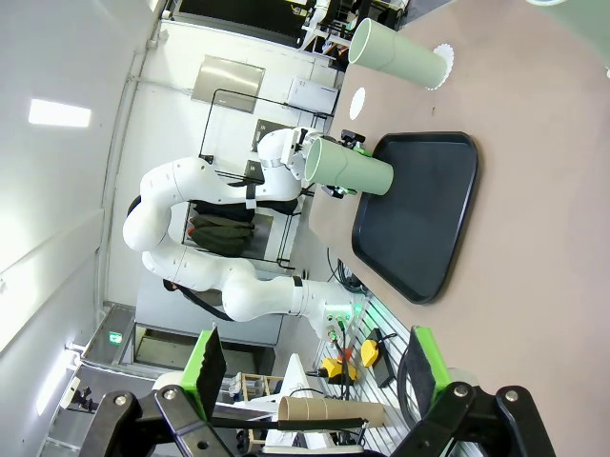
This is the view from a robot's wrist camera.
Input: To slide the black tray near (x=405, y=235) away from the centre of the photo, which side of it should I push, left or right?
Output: Left.
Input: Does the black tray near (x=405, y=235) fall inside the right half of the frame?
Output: Yes.
